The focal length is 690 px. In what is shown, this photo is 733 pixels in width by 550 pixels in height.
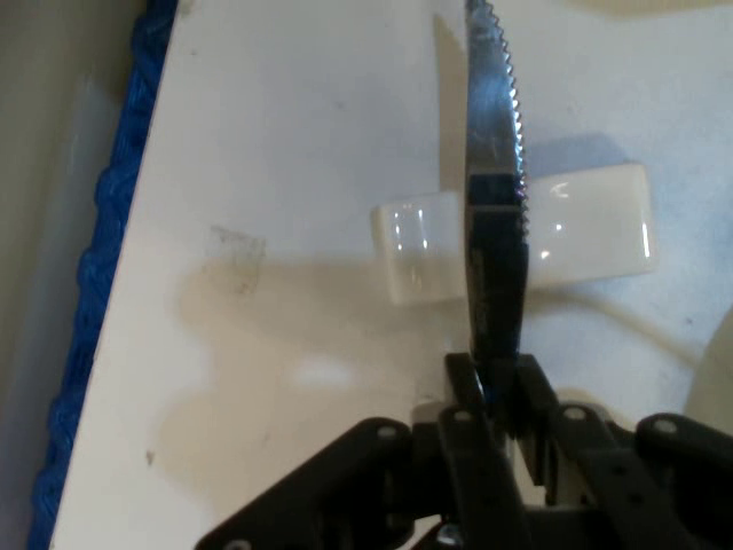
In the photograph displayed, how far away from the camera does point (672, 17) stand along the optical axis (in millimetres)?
204

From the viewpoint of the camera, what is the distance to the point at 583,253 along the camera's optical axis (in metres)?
0.192

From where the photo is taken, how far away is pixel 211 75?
0.735ft

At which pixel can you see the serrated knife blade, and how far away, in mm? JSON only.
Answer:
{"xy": [494, 173], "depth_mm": 157}

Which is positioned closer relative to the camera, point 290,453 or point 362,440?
point 362,440

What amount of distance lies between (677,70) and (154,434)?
0.196m

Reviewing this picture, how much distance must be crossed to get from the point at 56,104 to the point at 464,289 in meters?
0.401

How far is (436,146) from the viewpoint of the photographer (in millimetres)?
214

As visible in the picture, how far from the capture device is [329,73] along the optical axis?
0.218 metres

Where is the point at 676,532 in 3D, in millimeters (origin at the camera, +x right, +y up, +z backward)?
(41, -34, -93)

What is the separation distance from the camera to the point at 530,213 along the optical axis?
0.636 feet

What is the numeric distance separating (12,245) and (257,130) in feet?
1.110

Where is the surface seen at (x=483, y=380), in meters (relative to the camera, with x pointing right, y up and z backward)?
(0.029, -0.026, -0.172)

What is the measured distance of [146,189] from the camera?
0.745ft

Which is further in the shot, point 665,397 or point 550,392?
point 665,397

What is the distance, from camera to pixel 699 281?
0.663 feet

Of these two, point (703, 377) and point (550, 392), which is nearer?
point (550, 392)
